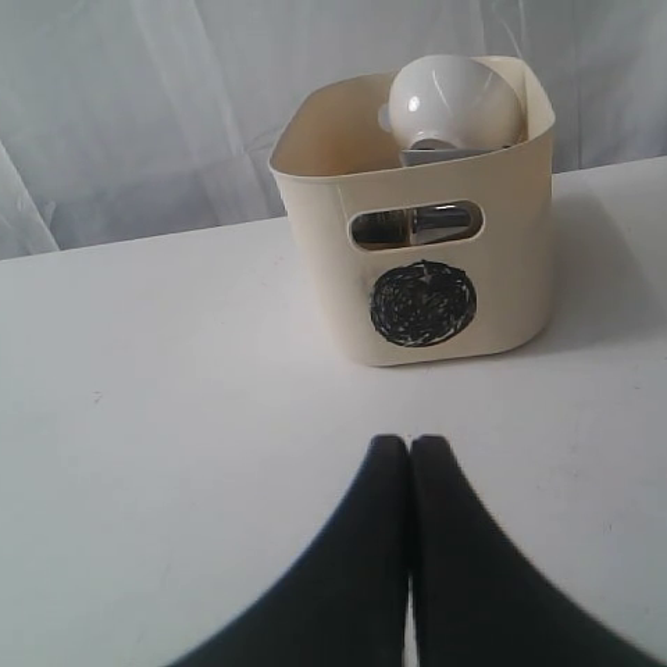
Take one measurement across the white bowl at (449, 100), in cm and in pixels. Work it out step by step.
Real size ~ 10.2 cm
Opposite edges: (389, 102), (519, 102)
Apparent size = 519 - 389 = 130 px
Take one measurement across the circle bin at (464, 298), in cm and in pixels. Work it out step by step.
Real size ~ 15.6 cm
Opposite edges: (294, 234), (550, 196)
Apparent size = sqrt((550 - 294)**2 + (234 - 196)**2) = 259 px
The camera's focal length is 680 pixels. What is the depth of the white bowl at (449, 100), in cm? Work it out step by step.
Depth = focal length * real size / apparent size = 680 * 10.2 / 130 = 53.4 cm
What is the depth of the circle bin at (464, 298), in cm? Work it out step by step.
Depth = focal length * real size / apparent size = 680 * 15.6 / 259 = 41.0 cm
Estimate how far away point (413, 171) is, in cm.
36.7
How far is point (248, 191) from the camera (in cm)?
79.3
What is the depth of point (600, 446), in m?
0.368
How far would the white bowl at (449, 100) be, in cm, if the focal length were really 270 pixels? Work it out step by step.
Depth = focal length * real size / apparent size = 270 * 10.2 / 130 = 21.2 cm
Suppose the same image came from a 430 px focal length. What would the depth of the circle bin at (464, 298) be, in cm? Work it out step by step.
Depth = focal length * real size / apparent size = 430 * 15.6 / 259 = 25.9 cm
